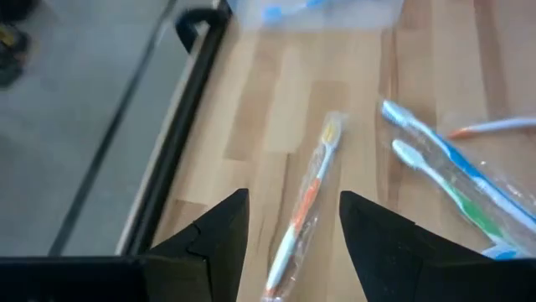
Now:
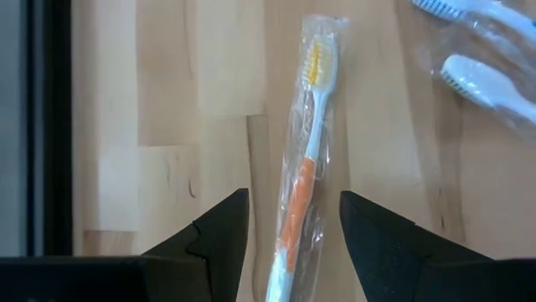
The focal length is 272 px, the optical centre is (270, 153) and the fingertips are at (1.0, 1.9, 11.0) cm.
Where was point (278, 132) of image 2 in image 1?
[303, 165]
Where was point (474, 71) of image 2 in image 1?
[406, 149]
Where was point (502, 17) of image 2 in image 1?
[420, 127]
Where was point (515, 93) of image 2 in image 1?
[425, 163]
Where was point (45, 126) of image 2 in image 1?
[177, 136]
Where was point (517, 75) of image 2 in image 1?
[425, 154]
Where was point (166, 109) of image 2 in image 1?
[243, 141]
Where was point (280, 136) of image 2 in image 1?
[304, 166]
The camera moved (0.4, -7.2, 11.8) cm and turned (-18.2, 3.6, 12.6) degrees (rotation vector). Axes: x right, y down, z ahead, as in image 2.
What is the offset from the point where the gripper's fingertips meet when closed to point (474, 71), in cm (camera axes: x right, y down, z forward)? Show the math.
In image 1: (406, 149)
Lens distortion: small
With the camera's turn undone = (406, 149) rotated by (18.2, -3.6, -12.6) degrees = (380, 31)
Parallax in x = 380 - 474 = -94 px
Pixels from centre = 380 - 270 = 110 px
Depth = (focal length * move right - pixels from centre * move ahead) / parallax = (272 * 0.4 - 110 * 11.8) / (-94) = (108.8 - 1298) / (-94) = -1189.2 / (-94) = 12.7 cm
Right of the camera: about 9.7 cm
Down from the camera: about -3.9 cm
Offset = (right, down, depth) - fingertips = (9.7, -3.9, 12.7) - (1.0, 1.9, 11.0) = (8.7, -5.8, 1.7) cm
Is that point where the fingertips would close? no
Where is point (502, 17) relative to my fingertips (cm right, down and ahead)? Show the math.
In image 1: (420, 127)
Lens distortion: small
With the camera's turn undone = (420, 127) rotated by (18.2, -3.6, -12.6) degrees = (393, 3)
Parallax in x = 393 - 502 = -109 px
Pixels from centre = 393 - 270 = 123 px
Depth = (focal length * move right - pixels from centre * move ahead) / parallax = (272 * 0.4 - 123 * 11.8) / (-109) = (108.8 - 1451.4) / (-109) = -1342.6 / (-109) = 12.3 cm
Right of the camera = (x - centre x) * depth / focal length = (502 - 270) * 12.3 / 272 = 10.5 cm
Down from the camera = (y - centre y) * depth / focal length = (17 - 153) * 12.3 / 272 = -6.2 cm
Offset = (right, down, depth) - fingertips = (10.5, -6.2, 12.3) - (1.0, 1.9, 11.0) = (9.5, -8.1, 1.3) cm
Is that point where the fingertips would close? no
